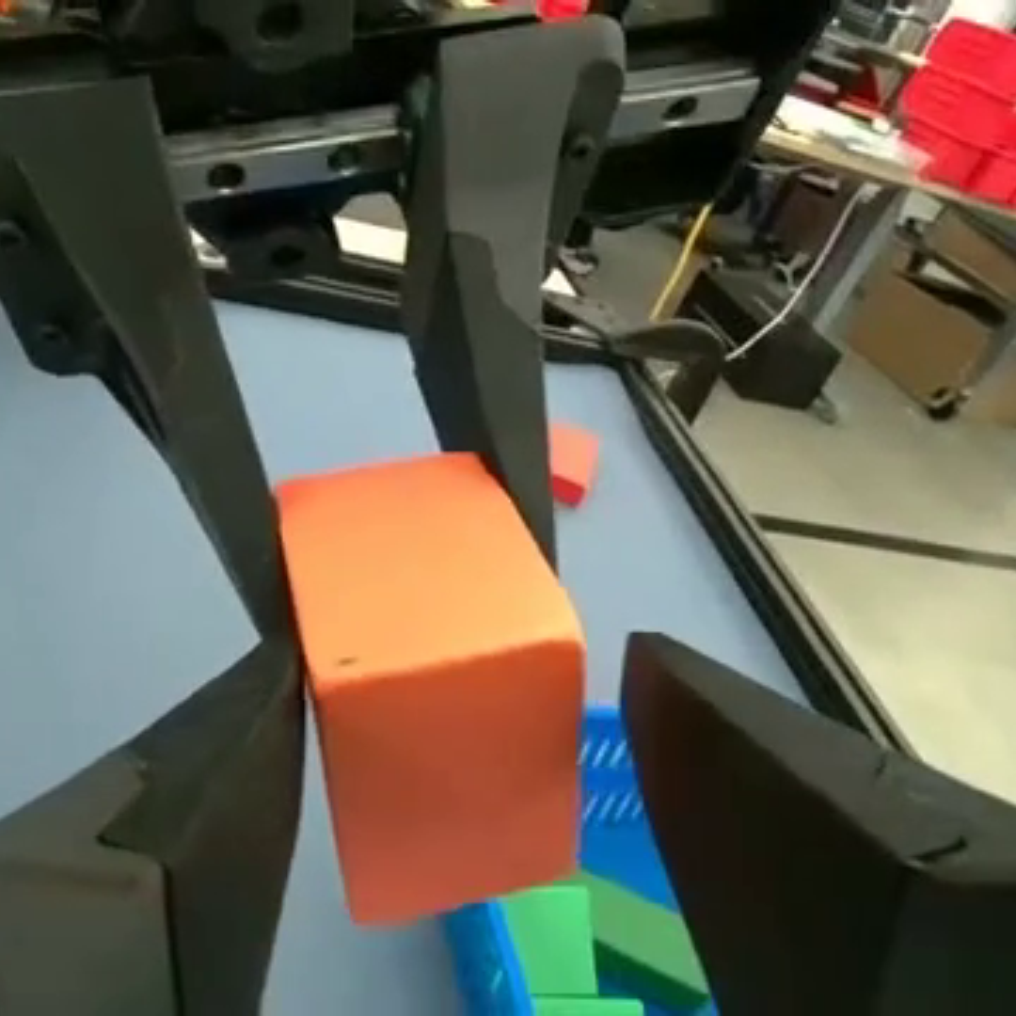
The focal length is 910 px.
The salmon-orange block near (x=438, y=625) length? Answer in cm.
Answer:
5.5 cm
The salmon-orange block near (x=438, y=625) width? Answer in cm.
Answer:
2.8 cm
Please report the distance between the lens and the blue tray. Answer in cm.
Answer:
32.4 cm
